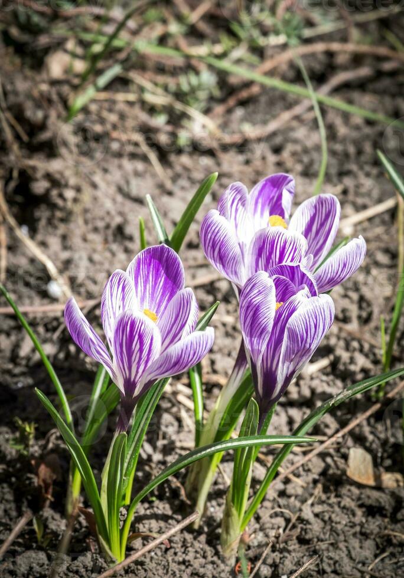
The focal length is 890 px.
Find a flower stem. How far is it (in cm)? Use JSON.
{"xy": [211, 434], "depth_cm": 33.0}
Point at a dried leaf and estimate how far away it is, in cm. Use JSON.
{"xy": [361, 467], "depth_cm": 38.5}
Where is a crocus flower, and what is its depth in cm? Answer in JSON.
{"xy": [144, 324], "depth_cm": 27.9}
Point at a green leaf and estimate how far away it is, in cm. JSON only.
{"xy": [147, 413], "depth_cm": 31.2}
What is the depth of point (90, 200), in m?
0.49
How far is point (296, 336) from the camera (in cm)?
28.3
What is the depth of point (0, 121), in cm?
48.3
